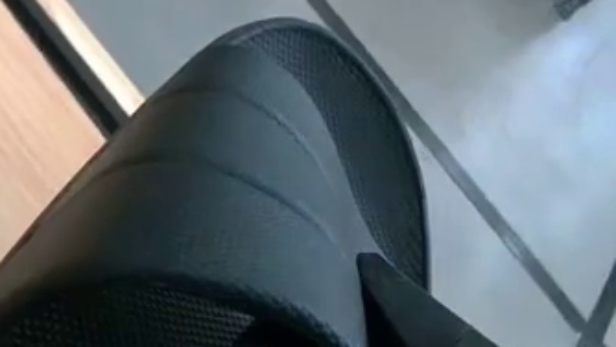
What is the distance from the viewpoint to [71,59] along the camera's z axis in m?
0.228

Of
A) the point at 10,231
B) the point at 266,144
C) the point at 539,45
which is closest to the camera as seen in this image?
the point at 266,144

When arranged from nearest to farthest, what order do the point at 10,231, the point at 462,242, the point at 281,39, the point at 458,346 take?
the point at 458,346 → the point at 281,39 → the point at 10,231 → the point at 462,242

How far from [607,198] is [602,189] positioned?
40 mm

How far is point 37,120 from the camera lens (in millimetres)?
205

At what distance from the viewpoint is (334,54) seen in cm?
14.7

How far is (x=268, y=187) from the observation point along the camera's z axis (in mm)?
92

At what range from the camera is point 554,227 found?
6.608ft

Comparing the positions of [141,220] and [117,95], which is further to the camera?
[117,95]

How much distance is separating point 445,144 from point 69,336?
184.7cm

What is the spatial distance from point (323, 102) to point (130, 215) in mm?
72

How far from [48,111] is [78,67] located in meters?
0.027

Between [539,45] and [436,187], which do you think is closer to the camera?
[436,187]

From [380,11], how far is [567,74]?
98.1cm

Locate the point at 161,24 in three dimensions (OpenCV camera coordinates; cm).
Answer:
(-36.5, -36.9, 147.9)

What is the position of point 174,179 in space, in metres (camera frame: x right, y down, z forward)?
(-0.020, 0.001, 0.087)

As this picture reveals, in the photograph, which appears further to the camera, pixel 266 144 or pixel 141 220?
pixel 266 144

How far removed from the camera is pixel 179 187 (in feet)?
0.281

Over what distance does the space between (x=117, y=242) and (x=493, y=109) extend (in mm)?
2158

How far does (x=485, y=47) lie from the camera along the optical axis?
7.385 ft

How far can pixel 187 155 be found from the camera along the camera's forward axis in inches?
3.64

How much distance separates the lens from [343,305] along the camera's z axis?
0.267ft

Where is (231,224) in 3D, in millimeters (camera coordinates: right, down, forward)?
(-10, 7, 81)
